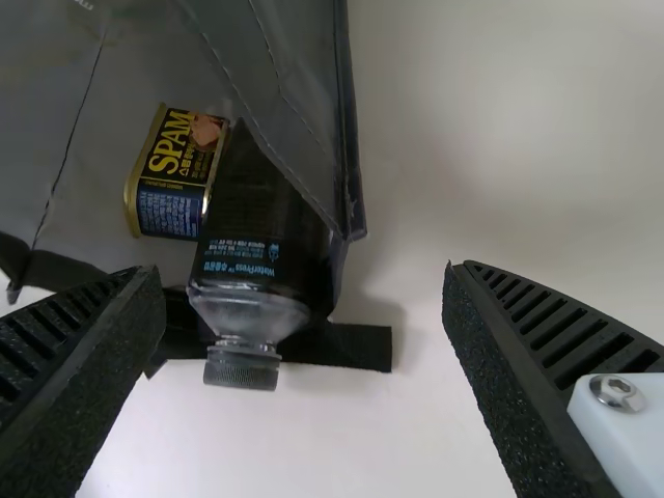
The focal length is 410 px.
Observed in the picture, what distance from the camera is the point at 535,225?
8.81 inches

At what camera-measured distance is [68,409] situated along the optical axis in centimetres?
6.9

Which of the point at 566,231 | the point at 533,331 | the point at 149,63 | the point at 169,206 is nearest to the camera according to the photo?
the point at 533,331

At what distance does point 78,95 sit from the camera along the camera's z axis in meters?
0.344

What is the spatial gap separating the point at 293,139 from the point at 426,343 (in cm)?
13.9

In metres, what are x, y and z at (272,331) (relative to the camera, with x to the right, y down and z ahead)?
(-0.032, 0.044, 0.217)

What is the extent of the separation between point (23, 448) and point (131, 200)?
0.210 meters

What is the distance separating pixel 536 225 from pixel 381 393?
127 mm

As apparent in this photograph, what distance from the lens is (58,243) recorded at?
221 millimetres

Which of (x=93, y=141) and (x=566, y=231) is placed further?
(x=93, y=141)

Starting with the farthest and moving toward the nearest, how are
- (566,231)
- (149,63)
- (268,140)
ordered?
1. (149,63)
2. (566,231)
3. (268,140)

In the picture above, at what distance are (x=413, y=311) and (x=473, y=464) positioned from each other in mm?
82

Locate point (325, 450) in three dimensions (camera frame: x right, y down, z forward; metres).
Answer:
(-0.004, 0.115, 0.231)

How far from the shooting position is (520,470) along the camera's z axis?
0.071 meters

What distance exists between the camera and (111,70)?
0.377 m

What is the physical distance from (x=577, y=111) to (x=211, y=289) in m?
0.230

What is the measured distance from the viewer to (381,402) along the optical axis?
0.745ft

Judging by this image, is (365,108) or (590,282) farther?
(365,108)

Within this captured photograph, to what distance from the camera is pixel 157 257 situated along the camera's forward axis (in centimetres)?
26.5

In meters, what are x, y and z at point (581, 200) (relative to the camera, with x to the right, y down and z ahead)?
(0.135, -0.026, 0.219)

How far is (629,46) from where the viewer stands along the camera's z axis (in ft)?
0.769

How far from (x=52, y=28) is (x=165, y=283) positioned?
0.936 ft
